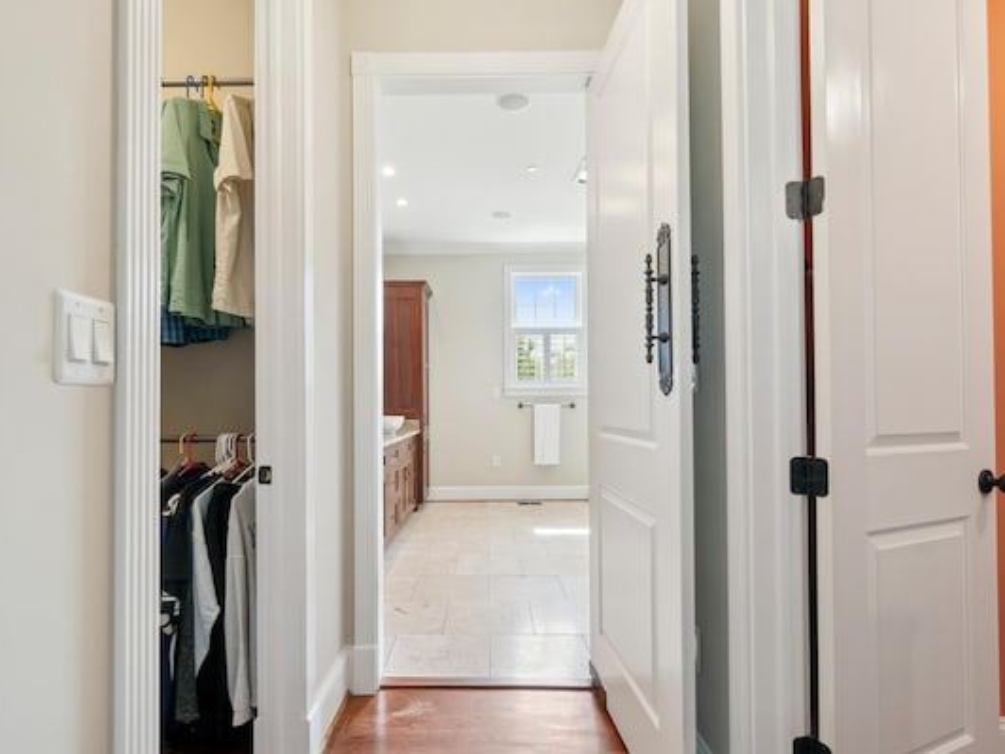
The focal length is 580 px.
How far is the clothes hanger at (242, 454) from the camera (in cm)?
189.1
